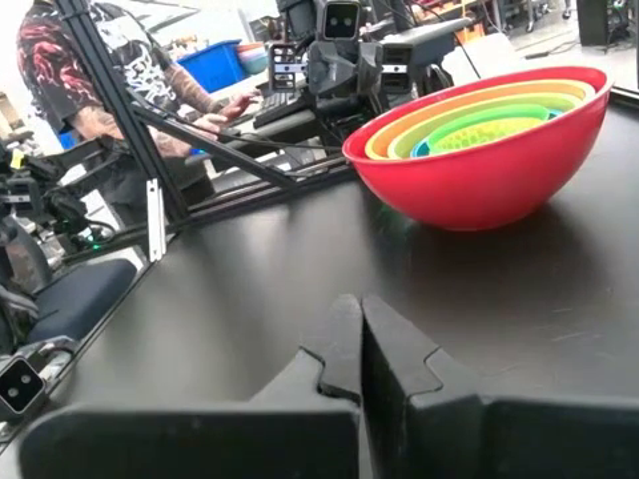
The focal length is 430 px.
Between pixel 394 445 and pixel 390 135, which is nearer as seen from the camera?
pixel 394 445

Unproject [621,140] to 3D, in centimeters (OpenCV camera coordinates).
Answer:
(36.5, -12.0, 53.0)

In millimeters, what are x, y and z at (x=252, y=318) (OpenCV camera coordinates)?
(-73, 85, 465)

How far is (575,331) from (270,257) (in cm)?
38.1

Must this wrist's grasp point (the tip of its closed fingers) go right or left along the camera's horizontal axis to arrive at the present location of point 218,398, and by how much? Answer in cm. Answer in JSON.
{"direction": "left", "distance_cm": 9.3}

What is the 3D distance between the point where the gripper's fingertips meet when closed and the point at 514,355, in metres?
0.23

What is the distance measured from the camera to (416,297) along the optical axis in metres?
0.40

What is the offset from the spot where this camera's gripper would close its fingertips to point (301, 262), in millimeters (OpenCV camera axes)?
(-30, 10, 434)

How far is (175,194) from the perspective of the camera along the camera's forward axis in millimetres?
808

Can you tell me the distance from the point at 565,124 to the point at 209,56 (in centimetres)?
212.4

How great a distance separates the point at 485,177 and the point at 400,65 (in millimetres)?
262

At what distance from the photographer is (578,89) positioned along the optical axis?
43.7cm

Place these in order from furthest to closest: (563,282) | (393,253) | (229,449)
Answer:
(393,253)
(563,282)
(229,449)

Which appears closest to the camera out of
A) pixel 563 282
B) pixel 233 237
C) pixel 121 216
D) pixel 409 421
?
pixel 409 421

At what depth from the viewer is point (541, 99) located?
1.595 ft

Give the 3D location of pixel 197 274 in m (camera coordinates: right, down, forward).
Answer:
(-0.178, 0.052, 0.628)

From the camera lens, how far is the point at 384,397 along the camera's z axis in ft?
0.25

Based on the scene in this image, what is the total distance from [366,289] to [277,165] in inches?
17.94

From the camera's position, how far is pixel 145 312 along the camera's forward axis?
0.58 meters

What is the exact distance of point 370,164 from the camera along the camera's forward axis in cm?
40.8

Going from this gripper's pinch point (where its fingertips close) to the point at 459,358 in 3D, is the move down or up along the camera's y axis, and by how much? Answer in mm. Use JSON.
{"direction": "down", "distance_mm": 66}

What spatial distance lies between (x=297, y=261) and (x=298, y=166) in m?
0.33

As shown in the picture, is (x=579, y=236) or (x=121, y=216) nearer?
(x=579, y=236)

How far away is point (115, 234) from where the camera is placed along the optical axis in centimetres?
91.2

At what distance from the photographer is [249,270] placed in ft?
1.90

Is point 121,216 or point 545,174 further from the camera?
point 121,216

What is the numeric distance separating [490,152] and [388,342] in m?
0.31
